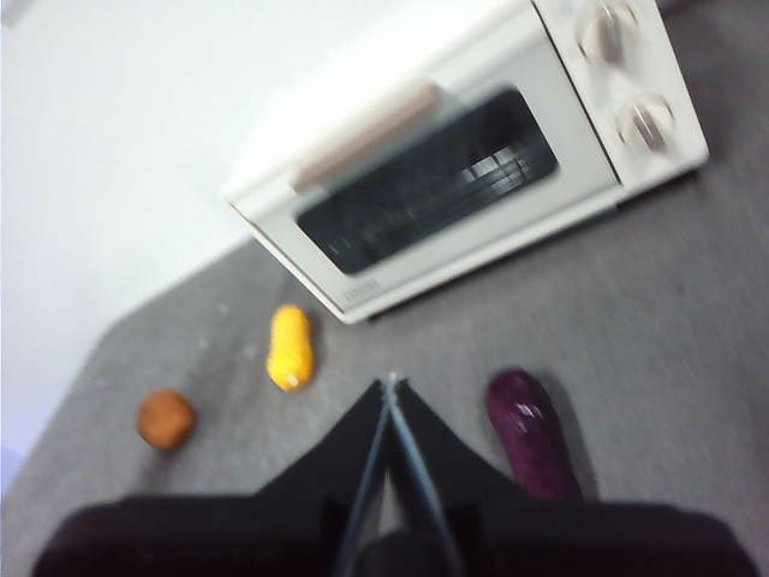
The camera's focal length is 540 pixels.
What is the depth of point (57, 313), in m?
1.13
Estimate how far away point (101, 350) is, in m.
1.04
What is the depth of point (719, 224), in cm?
40.1
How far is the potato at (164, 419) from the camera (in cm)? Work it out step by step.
Physical span ~ 6.9 cm
Opposite edges: (144, 399), (185, 439)
Apparent span = sqrt((185 - 144)**2 + (439 - 399)**2) = 57 px
Depth = focal length * physical span / apparent span = 540 * 6.9 / 57 = 65.4 cm
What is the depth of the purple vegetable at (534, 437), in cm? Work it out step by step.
Physical span ~ 4.0 cm
Opposite edges: (504, 450), (562, 426)
Apparent span = sqrt((562 - 504)**2 + (450 - 426)**2) = 63 px
Depth = focal length * physical span / apparent span = 540 * 4.0 / 63 = 34.3 cm
